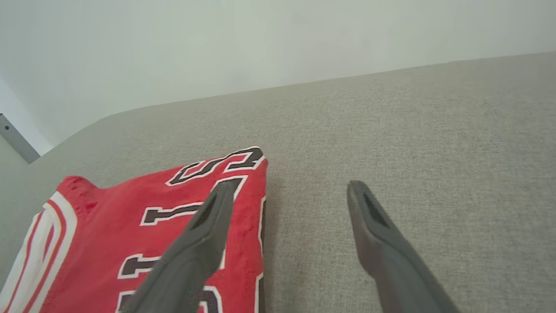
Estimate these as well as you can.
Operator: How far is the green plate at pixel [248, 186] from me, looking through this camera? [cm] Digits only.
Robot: Not in view.
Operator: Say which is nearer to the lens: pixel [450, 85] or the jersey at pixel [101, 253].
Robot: jersey at pixel [101, 253]
